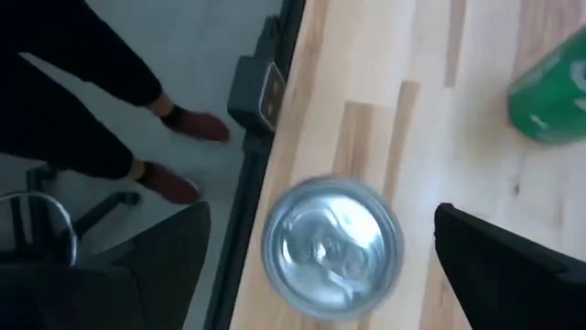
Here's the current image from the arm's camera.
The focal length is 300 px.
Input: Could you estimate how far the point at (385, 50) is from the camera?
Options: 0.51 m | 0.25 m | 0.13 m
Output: 0.25 m
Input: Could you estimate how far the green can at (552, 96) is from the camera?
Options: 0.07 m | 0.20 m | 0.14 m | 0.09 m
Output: 0.20 m
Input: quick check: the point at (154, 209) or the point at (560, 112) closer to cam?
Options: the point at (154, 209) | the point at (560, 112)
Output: the point at (560, 112)
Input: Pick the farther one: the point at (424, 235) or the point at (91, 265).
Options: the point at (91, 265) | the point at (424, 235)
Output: the point at (424, 235)
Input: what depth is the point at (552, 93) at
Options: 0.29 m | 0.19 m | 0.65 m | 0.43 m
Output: 0.19 m
